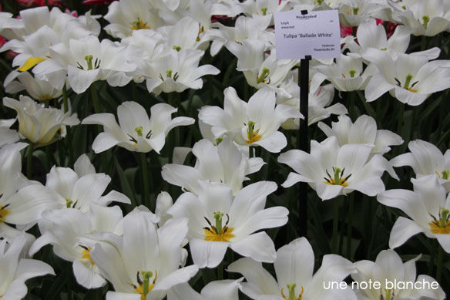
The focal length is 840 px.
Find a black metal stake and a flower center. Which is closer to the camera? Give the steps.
Black metal stake: at (303, 138), depth: about 118.9 cm
Flower center: at (218, 229), depth: about 103.1 cm
Compare the depths: 103.1 < 118.9
Closer: flower center
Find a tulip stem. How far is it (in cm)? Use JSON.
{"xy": [350, 224], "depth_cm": 118.2}
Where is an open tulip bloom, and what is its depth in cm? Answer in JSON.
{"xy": [229, 222], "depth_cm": 106.2}
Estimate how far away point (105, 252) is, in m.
0.950
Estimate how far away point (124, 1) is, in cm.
155.7
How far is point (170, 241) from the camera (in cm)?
98.0
